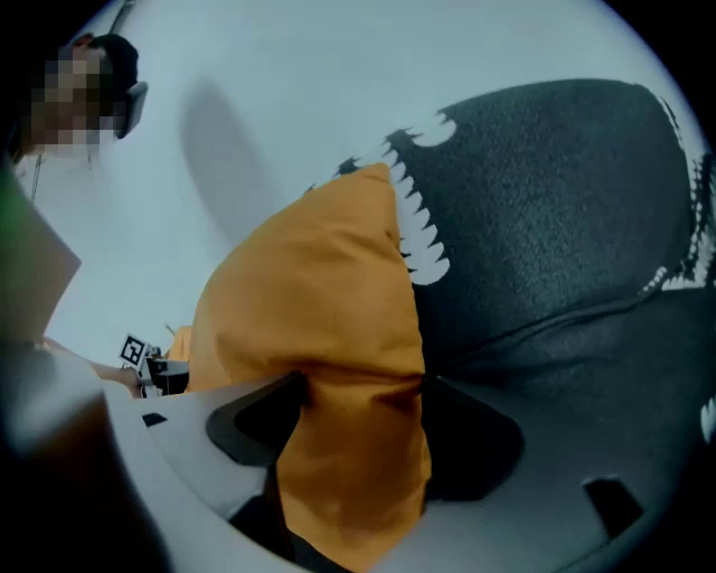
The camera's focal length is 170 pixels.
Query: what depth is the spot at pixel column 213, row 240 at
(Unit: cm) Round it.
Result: It's 38 centimetres away.
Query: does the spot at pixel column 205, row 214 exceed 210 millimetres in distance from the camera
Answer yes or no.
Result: Yes.
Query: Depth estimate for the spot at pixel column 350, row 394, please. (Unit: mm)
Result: Close to 80 millimetres.
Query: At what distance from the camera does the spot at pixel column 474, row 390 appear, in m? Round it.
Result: 0.06 metres.
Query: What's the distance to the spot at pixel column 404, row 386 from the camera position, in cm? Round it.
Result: 8 centimetres or so.
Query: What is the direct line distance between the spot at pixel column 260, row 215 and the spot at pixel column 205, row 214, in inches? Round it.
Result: About 8 inches.
